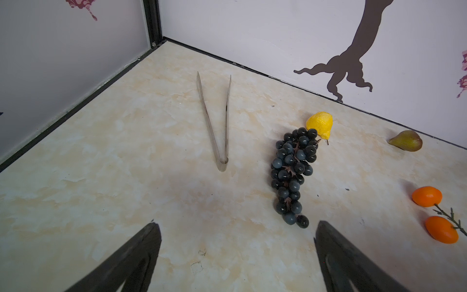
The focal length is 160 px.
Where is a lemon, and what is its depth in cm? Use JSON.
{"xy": [320, 121], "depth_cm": 36.9}
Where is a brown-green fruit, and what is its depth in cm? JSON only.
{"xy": [407, 140], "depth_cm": 42.3}
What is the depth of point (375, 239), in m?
0.279
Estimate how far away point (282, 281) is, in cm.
21.7
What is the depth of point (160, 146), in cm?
29.2
